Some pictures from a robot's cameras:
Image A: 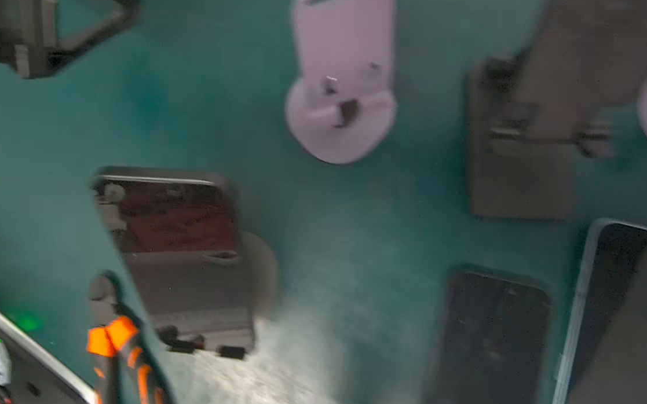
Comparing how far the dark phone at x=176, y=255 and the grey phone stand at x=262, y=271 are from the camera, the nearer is the dark phone.
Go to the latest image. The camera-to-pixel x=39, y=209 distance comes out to 13.0 in.
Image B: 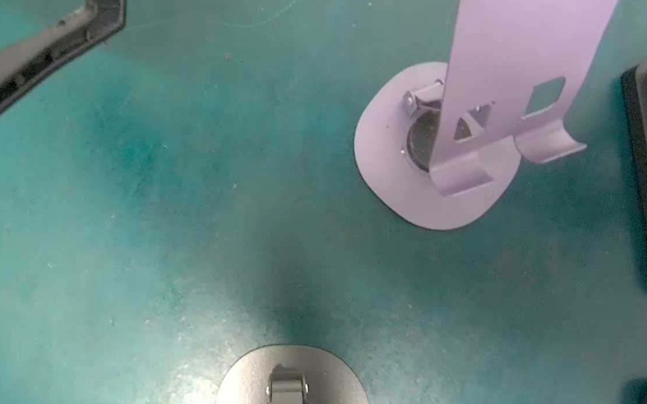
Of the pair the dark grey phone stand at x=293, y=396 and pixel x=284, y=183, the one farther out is pixel x=284, y=183.
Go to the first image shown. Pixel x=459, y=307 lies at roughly 12.3 in from the camera.
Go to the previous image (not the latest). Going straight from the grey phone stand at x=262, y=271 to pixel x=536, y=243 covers 8.1 in.
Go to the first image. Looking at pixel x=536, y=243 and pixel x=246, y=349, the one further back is pixel x=536, y=243.
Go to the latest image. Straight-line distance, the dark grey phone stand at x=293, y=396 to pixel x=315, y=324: 1.5 in.
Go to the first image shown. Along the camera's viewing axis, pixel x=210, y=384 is 12.0 in out.
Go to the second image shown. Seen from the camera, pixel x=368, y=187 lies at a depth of 8.8 in.
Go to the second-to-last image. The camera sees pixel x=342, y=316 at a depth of 12.3 in.
